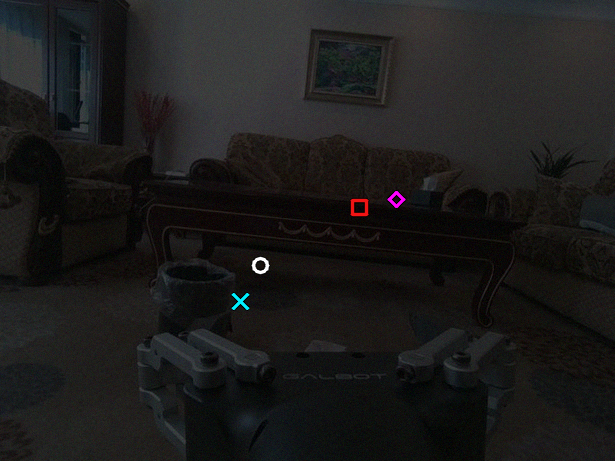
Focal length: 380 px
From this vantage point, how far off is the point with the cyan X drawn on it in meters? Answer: 1.72 m
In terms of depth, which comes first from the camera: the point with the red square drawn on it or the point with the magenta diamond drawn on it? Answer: the point with the red square drawn on it
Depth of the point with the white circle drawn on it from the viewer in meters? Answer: 2.42 m
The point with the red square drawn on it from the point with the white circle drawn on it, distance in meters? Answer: 1.01 m
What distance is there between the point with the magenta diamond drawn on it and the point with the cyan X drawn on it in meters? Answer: 1.94 m
